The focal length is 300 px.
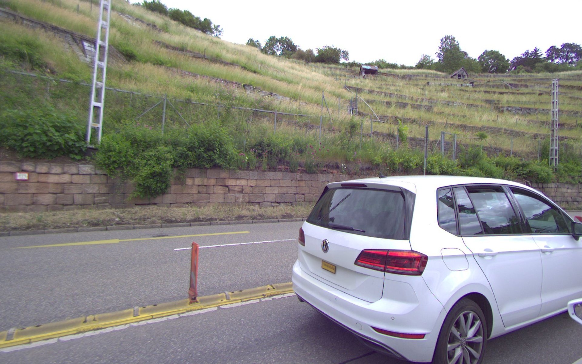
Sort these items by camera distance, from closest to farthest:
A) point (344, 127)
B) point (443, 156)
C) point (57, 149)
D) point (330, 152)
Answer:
point (57, 149) < point (330, 152) < point (344, 127) < point (443, 156)

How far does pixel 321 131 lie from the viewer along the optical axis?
652 inches

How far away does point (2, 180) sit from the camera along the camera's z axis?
7.84m

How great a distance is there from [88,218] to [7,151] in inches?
107

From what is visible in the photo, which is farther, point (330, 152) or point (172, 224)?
point (330, 152)

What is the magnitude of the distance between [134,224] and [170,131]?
3555mm

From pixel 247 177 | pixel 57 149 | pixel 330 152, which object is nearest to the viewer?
pixel 57 149

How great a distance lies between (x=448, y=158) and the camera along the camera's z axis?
17.6 meters

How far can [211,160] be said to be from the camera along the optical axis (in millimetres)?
10700

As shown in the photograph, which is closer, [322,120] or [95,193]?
[95,193]

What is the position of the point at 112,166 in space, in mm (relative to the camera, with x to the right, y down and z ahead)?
(-5563, -510, 9184)

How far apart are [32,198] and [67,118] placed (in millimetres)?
2424

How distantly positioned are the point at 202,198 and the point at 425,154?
503 inches

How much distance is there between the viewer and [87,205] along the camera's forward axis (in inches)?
344

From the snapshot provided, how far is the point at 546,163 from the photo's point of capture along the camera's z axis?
20.1 meters

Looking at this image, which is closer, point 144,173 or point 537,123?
point 144,173

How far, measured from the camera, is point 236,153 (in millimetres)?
12233

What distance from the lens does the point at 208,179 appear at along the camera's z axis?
1064 cm

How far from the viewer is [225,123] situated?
48.3ft

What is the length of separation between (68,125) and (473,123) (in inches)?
1230

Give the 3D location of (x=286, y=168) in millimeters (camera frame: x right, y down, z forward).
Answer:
(-260, -630, 12340)

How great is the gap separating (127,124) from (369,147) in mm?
10918

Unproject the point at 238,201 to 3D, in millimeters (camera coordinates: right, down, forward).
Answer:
(-2040, 627, 11197)
